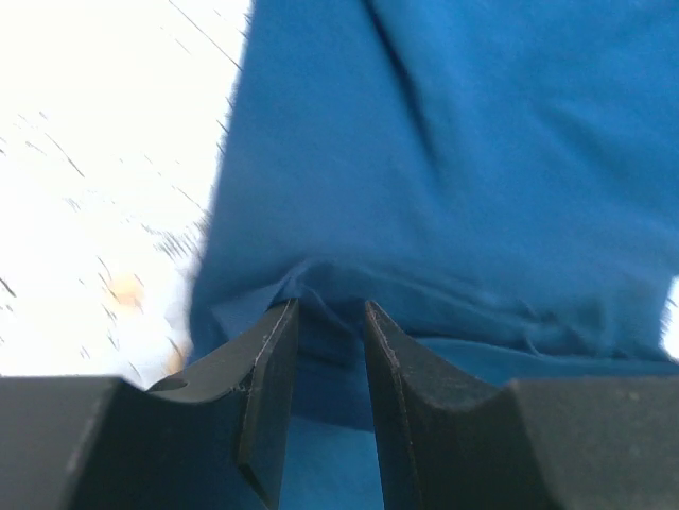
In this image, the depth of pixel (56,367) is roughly 14.1 cm.
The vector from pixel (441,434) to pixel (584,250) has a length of 16.4 cm.
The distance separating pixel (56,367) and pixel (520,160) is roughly 19.2 cm.
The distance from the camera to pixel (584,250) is 17.9 cm.
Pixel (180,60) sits 14.7 cm from the camera.
